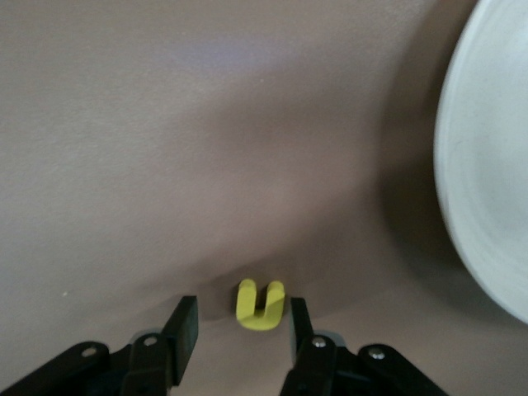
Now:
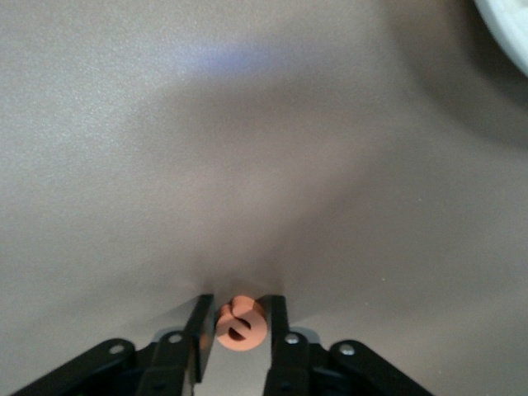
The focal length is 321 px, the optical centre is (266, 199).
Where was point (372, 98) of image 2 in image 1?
[380, 290]
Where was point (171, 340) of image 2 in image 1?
on the gripper
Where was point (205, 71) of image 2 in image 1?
[249, 271]
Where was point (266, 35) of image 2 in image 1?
[298, 248]
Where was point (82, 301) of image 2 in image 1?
out of view
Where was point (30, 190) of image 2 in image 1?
hidden
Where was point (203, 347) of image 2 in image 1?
on the gripper
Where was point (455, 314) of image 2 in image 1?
out of view
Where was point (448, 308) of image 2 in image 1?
out of view
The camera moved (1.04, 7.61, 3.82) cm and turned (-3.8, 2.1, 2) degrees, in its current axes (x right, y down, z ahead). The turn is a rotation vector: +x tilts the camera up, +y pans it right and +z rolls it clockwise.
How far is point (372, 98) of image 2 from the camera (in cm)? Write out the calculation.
Same point in image 1: (380, 290)
Lens distortion: small
With the camera's turn undone = (380, 290) rotated by (3.8, -2.1, -2) degrees = (368, 263)
Parallax in y = 263 - 98 = 165 px
Pixels from centre = 263 - 199 = 64 px
Depth = (focal length * move down - pixels from centre * move ahead) / parallax = (321 * 7.61 - 64 * 3.82) / 165 = (2442.81 - 244.48) / 165 = 2198.33 / 165 = 13.3 cm
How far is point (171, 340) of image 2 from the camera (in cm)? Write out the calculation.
Same point in image 1: it moves with the camera, so can't triangulate
Depth: about 11.6 cm
